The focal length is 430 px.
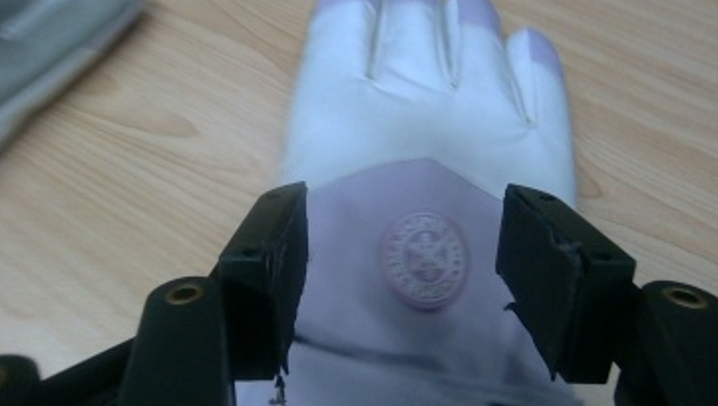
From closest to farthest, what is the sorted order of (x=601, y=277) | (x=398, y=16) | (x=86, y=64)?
(x=601, y=277) < (x=398, y=16) < (x=86, y=64)

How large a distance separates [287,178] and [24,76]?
0.416 feet

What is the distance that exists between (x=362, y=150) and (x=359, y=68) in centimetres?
3.6

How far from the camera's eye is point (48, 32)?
0.188 m

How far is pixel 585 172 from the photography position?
181 mm

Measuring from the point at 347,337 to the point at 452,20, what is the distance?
0.133 m

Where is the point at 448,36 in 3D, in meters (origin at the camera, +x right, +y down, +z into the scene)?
(0.036, -0.066, 0.172)

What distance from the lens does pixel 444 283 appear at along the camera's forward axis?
13.1 cm

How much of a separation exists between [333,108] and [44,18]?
0.474ft

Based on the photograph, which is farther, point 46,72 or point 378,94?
point 46,72

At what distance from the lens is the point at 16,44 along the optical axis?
0.184 meters

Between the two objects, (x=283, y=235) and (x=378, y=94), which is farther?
(x=378, y=94)

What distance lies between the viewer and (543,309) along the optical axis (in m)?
0.081

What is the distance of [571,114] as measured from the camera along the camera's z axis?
7.56 inches

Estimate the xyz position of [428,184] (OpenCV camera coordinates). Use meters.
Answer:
(0.023, -0.006, 0.140)

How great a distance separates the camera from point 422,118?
14.9 cm

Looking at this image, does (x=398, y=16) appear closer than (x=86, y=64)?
Yes

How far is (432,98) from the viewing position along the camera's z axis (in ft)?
0.499

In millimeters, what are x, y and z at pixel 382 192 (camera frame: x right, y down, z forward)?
(8, -4, 139)

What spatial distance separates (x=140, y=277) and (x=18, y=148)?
0.087 meters

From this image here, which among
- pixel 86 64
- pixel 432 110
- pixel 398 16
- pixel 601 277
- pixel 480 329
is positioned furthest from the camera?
pixel 86 64

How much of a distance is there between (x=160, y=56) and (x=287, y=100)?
0.069 metres

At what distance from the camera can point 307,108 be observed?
0.161 m
